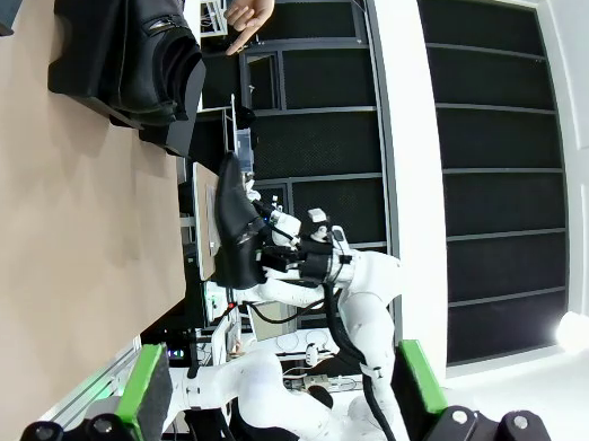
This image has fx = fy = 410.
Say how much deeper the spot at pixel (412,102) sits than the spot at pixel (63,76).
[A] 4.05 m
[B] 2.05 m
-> [A]
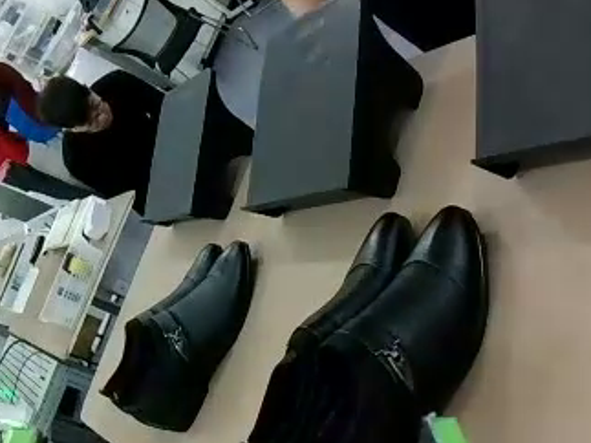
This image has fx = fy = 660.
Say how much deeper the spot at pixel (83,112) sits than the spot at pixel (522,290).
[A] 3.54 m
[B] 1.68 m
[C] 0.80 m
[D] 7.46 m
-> [B]
